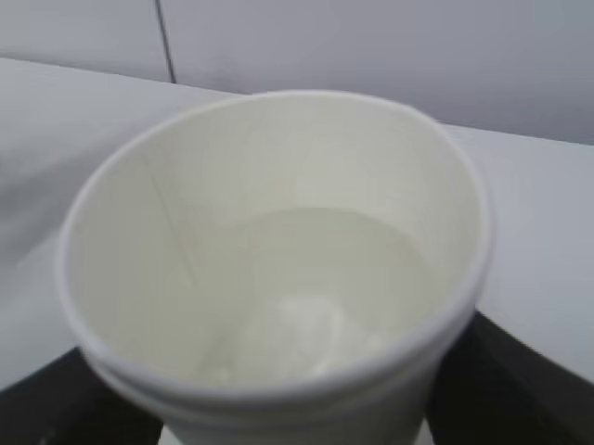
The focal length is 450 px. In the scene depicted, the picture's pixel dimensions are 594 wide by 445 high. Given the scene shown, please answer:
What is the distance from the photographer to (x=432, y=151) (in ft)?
0.307

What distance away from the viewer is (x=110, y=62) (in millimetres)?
496

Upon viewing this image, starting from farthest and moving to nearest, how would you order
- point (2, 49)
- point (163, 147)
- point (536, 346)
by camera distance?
point (2, 49) → point (536, 346) → point (163, 147)

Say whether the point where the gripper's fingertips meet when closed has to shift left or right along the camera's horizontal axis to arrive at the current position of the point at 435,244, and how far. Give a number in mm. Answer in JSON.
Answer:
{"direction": "right", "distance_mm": 31}

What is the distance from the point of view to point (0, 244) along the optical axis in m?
0.263

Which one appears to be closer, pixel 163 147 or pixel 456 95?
pixel 163 147

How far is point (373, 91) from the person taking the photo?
15.00 inches

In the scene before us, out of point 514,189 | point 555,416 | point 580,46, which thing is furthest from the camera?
point 580,46

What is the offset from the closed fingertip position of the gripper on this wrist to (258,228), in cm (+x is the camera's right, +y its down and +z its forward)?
(-1.0, -1.9, 0.7)

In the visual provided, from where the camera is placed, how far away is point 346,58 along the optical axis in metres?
0.375

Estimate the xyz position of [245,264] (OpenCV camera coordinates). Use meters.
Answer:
(-0.015, 0.017, 0.131)

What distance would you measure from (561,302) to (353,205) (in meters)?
0.124

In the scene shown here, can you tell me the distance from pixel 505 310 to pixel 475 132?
16.6cm

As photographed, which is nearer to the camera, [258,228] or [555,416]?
[555,416]

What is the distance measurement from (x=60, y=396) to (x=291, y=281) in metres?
0.077

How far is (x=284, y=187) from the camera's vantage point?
0.123 m

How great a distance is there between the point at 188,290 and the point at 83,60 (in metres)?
0.488

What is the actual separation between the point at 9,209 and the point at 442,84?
31.6cm

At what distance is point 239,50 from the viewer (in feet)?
1.362

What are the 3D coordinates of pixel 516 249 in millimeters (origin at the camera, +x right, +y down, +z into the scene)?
(104, 21, 219)

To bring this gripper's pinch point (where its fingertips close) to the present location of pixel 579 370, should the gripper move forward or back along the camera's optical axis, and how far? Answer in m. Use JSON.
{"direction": "forward", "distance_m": 0.044}

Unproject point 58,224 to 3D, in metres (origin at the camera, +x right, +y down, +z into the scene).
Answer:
(-0.144, 0.011, 0.274)

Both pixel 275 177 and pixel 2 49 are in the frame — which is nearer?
pixel 275 177

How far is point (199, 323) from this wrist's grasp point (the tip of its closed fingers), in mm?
27

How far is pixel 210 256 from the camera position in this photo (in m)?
0.122

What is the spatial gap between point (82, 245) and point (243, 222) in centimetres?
5.2

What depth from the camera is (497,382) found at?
0.072m
